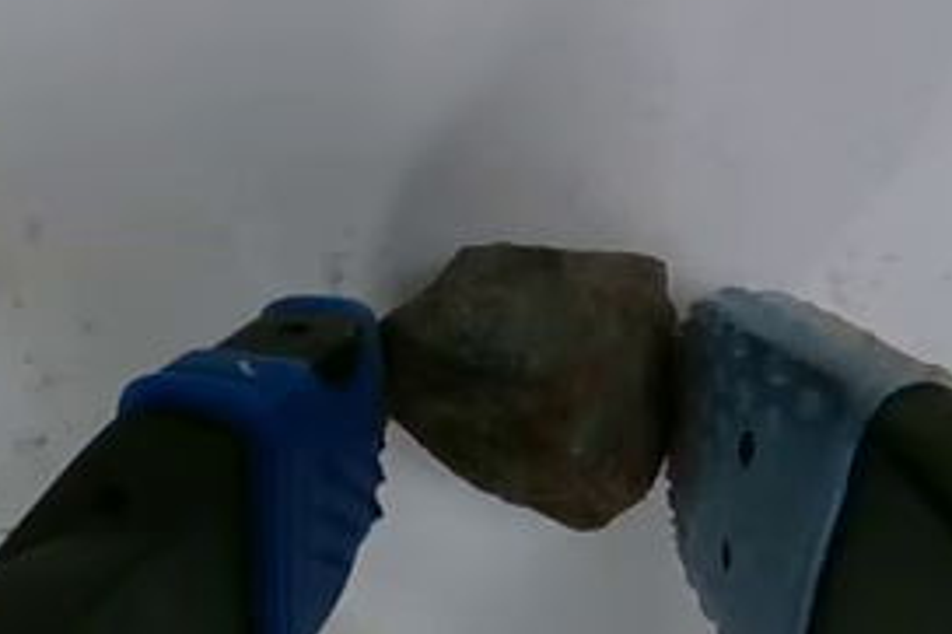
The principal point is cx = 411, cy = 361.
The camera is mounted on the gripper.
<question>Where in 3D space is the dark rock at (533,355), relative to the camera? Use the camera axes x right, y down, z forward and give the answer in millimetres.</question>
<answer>11, -1, 127</answer>
